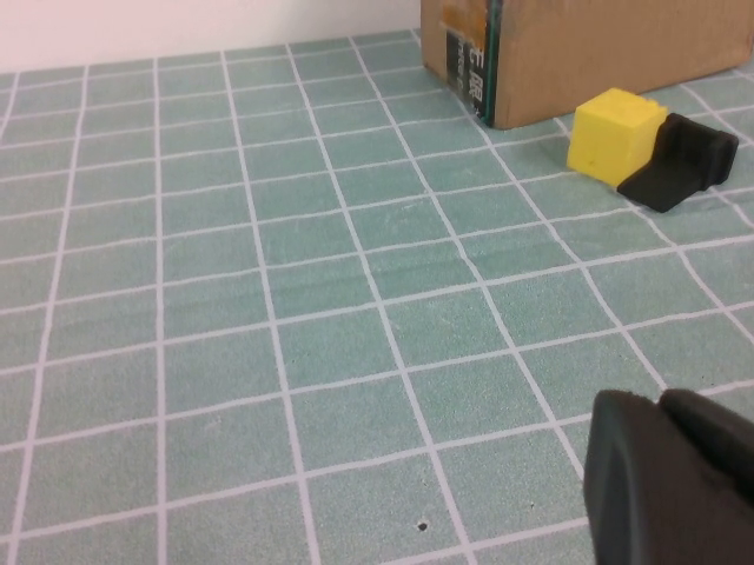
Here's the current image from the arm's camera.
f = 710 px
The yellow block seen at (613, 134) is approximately 0.044 meters in width.
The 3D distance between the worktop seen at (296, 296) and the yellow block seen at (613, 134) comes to 0.192 meters.
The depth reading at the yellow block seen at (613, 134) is 0.384 meters.
